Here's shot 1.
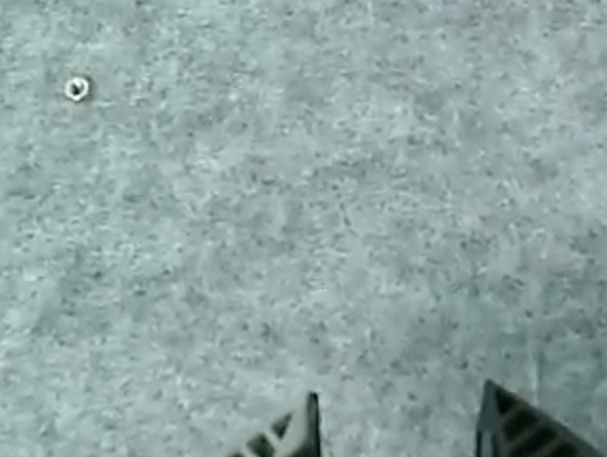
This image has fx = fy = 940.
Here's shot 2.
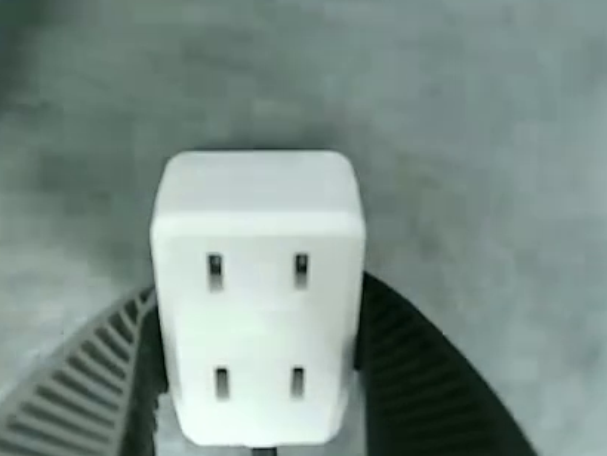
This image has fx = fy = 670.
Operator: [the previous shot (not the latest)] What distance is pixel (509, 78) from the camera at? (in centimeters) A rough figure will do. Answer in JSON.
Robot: {"value_cm": 17}
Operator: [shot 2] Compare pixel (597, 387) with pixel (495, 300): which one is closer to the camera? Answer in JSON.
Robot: {"value": "pixel (495, 300)"}
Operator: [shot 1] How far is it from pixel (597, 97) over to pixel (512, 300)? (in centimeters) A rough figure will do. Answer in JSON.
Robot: {"value_cm": 4}
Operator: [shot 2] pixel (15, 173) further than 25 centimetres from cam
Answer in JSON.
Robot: {"value": false}
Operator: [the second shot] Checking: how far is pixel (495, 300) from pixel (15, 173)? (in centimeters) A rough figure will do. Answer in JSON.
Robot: {"value_cm": 9}
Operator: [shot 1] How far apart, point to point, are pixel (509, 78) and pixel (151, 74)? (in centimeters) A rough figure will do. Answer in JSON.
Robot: {"value_cm": 7}
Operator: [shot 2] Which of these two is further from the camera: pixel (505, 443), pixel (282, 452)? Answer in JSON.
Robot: {"value": "pixel (282, 452)"}
